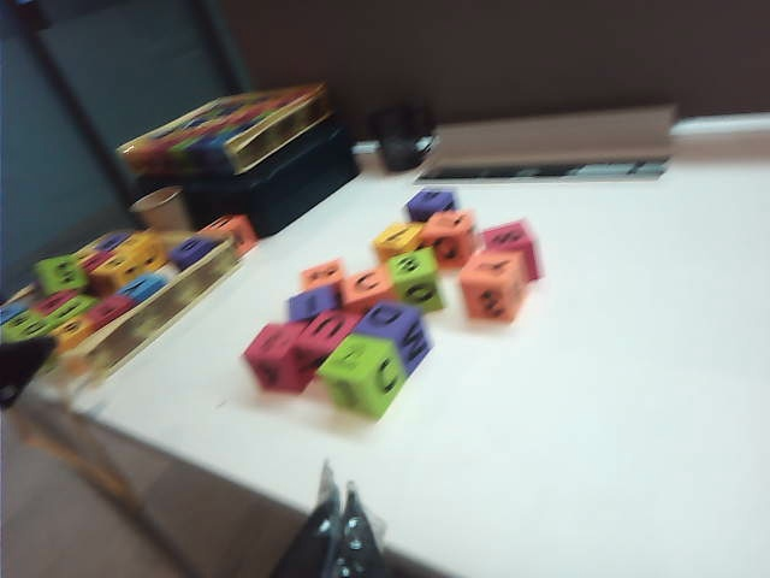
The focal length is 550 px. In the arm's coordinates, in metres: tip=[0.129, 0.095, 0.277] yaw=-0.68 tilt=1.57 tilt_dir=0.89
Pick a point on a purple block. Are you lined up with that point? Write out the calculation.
Purple block: pixel (397, 322)
Spot straight below the gripper: below the image
Offset right in the image ~ -0.047 m
Offset up in the image ~ 0.354 m
Image right, in the arm's axes = (cos(yaw), sin(yaw)) = (cos(-0.68), sin(-0.68)) = (0.778, -0.629)
Image up, in the arm's axes = (-sin(yaw), cos(yaw)) = (0.629, 0.778)
Move = offset right * image right + offset up * image up = -0.047 * (0.778, -0.629) + 0.354 * (0.629, 0.778) = (0.186, 0.305) m
Target = tip + move = (0.129, 0.095) + (0.186, 0.305) = (0.315, 0.400) m
Length of the move = sqrt(0.186**2 + 0.305**2) = 0.357 m
Lined up (within 0.02 m)? 0.357 >= 0.02, so no
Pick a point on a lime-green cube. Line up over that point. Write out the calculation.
Lime-green cube: pixel (365, 373)
Spot straight below the gripper: below the image
Offset right in the image ~ -0.075 m
Offset up in the image ~ 0.292 m
Image right, in the arm's axes = (cos(yaw), sin(yaw)) = (cos(-0.68), sin(-0.68)) = (0.778, -0.629)
Image up, in the arm's axes = (-sin(yaw), cos(yaw)) = (0.629, 0.778)
Move = offset right * image right + offset up * image up = -0.075 * (0.778, -0.629) + 0.292 * (0.629, 0.778) = (0.125, 0.274) m
Target = tip + move = (0.129, 0.095) + (0.125, 0.274) = (0.254, 0.369) m
Length of the move = sqrt(0.125**2 + 0.274**2) = 0.301 m
Lined up already (within 0.02 m)? 0.301 >= 0.02, so no
